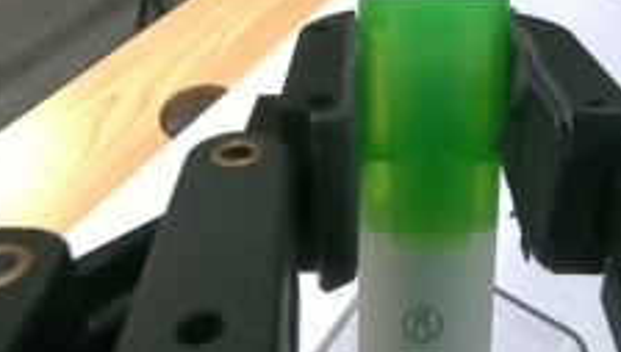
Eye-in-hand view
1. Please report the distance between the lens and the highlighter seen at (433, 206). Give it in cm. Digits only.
10.3
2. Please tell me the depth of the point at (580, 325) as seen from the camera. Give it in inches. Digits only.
10.3
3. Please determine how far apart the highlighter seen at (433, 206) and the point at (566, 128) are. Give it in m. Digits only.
0.030
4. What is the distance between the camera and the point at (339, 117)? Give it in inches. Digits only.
3.2
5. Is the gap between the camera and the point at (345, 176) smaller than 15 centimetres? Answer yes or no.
Yes
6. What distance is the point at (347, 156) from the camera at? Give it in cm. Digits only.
8.3
